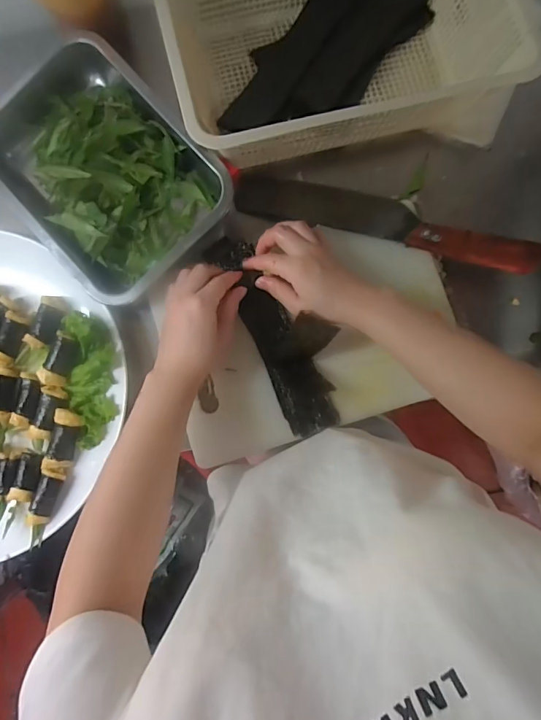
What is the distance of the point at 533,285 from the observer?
0.504 metres

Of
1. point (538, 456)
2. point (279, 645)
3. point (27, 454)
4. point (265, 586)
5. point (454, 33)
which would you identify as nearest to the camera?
point (279, 645)

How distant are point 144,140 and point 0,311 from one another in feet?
0.782

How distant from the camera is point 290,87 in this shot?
484 mm

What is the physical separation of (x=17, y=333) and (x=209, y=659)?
37.8cm

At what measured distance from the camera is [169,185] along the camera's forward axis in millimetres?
478

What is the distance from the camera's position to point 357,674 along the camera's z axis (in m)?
0.197

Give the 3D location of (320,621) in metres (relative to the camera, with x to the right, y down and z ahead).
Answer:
(0.025, 0.137, 0.225)

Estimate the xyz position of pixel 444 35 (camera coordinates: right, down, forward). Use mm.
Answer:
(195, -366, 496)

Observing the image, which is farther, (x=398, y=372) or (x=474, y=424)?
(x=398, y=372)

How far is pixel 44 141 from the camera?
49.1 cm

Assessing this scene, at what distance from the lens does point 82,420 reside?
43.5cm

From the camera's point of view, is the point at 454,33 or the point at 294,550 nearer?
the point at 294,550

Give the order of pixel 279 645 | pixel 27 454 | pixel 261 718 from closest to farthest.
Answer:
1. pixel 261 718
2. pixel 279 645
3. pixel 27 454

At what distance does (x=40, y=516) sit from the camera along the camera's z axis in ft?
1.385

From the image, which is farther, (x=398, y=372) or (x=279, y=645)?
(x=398, y=372)

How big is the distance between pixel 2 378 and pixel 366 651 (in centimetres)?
41.9

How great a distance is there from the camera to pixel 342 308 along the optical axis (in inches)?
16.28

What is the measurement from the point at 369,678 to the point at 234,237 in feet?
1.492

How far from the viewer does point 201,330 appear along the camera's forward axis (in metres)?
0.400

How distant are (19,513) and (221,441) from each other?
0.213 meters

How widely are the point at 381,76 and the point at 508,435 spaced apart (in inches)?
16.22

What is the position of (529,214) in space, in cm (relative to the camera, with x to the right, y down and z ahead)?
(32.0, -17.9, 54.6)
